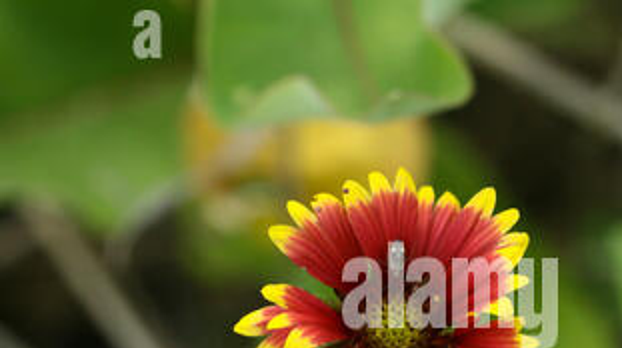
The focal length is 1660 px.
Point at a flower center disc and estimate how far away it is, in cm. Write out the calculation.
Position in the image: (399, 339)
Edges: (361, 337), (435, 345)
Span in pixels = √((435 - 361)² + (345 - 337)²) = 74 px
True span ≈ 1.4 cm
Depth = focal length · true span / span in pixels = 1660 · 1.4 / 74 = 31.4 cm
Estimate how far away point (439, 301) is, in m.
0.318
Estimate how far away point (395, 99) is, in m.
0.376
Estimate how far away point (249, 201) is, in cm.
53.7
